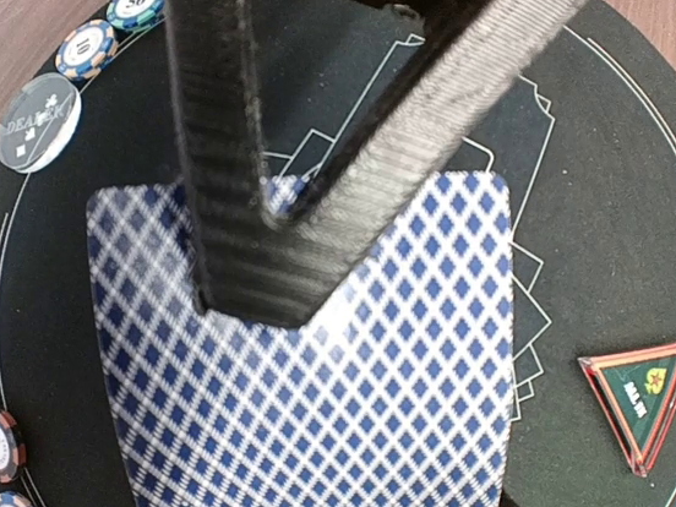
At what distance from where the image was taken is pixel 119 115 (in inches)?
7.25

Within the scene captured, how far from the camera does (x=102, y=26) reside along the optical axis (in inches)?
7.36

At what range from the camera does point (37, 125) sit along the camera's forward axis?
18.0cm

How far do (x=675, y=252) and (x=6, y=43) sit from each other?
44.4cm

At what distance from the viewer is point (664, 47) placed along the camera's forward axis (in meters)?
0.189

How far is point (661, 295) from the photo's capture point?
0.514ft

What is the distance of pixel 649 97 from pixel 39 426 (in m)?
0.369

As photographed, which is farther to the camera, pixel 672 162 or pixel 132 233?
pixel 672 162

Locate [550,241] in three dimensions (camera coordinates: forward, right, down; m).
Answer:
(0.164, 0.093, -0.005)

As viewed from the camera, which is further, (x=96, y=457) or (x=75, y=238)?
(x=75, y=238)

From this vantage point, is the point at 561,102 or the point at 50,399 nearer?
the point at 50,399

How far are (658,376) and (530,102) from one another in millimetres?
145

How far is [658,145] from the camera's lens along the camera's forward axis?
172mm

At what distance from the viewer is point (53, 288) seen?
16.8cm

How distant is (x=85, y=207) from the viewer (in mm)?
175

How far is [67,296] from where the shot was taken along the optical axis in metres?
0.166

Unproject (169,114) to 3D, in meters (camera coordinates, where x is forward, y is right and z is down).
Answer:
(0.182, -0.082, -0.068)

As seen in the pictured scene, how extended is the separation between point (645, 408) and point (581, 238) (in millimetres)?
86

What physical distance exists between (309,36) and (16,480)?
279 mm

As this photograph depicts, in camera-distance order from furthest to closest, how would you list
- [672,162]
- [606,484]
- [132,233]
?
[672,162], [606,484], [132,233]

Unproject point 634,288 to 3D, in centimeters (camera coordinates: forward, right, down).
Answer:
(15.8, 13.9, 1.5)

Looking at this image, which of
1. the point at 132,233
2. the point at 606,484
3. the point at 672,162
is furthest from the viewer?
the point at 672,162
